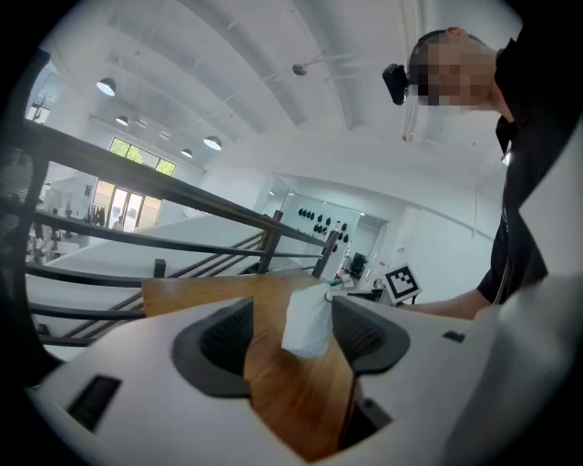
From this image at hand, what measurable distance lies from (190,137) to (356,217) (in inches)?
284.83

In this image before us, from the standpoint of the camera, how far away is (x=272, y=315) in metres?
0.411

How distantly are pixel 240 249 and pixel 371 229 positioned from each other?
21.656 feet

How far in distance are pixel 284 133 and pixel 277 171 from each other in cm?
132.5

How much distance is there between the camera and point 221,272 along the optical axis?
2.264 metres

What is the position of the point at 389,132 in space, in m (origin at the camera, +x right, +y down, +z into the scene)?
(1.939, -1.979, 2.065)

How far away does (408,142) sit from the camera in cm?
185.6

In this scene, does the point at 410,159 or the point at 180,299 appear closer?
the point at 180,299

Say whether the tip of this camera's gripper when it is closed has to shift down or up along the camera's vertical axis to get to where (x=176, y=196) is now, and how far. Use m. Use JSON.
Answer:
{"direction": "up", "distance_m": 0.170}

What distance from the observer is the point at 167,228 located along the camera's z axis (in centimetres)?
140.9

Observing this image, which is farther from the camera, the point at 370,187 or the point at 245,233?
the point at 245,233

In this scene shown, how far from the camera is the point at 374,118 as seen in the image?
1972 mm

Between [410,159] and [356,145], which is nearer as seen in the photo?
[410,159]

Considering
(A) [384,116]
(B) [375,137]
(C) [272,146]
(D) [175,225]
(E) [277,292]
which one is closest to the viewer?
(E) [277,292]

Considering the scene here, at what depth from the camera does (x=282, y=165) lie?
318.0 cm

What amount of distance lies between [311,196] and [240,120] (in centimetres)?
341.6

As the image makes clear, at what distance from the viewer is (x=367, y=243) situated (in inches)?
236.15

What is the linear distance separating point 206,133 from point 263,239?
192.15 inches

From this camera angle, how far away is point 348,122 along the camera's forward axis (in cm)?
227.0

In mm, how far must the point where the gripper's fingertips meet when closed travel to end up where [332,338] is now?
438

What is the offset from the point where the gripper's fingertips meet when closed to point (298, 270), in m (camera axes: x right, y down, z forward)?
(0.035, 0.258, 0.927)

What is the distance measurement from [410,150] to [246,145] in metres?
4.715

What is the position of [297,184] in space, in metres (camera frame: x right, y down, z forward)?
(0.173, -1.738, 4.971)

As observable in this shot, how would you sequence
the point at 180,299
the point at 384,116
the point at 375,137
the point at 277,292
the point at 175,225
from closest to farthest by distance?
the point at 180,299 → the point at 277,292 → the point at 175,225 → the point at 384,116 → the point at 375,137

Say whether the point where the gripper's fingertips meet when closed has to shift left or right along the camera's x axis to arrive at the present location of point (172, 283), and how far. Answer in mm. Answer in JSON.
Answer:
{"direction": "left", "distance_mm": 376}

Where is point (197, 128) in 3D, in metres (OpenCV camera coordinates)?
(-3.604, -3.858, 3.842)

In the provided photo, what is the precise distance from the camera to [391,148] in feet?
6.651
